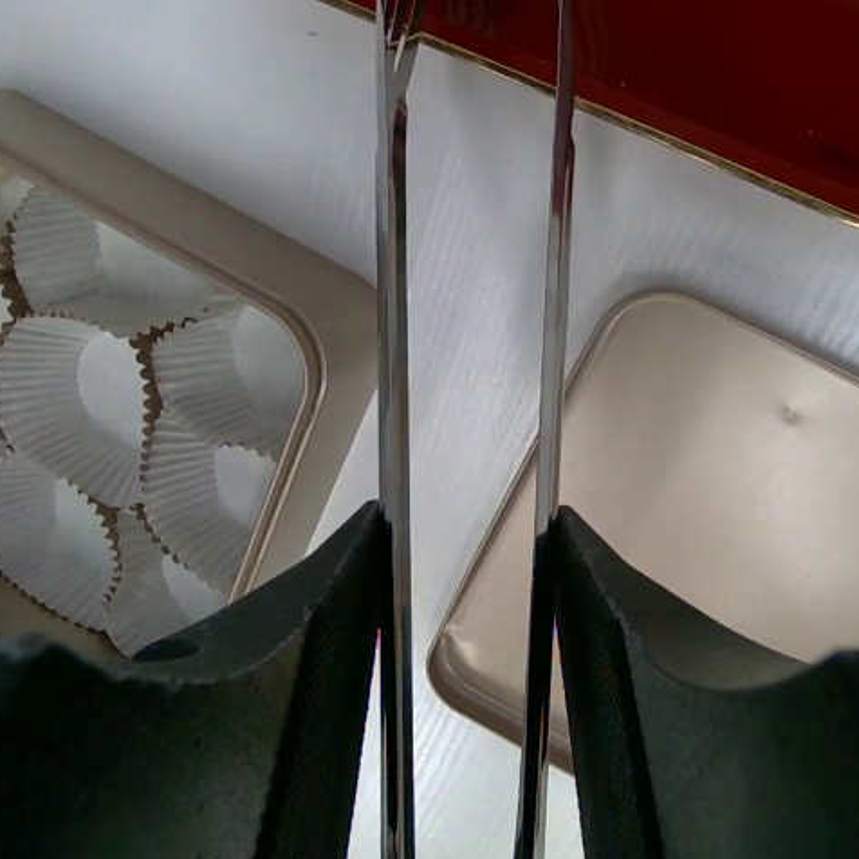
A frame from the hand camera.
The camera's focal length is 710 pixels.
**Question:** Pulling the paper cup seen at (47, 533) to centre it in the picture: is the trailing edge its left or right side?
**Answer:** Left.

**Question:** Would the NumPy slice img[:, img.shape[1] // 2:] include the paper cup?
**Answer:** No.

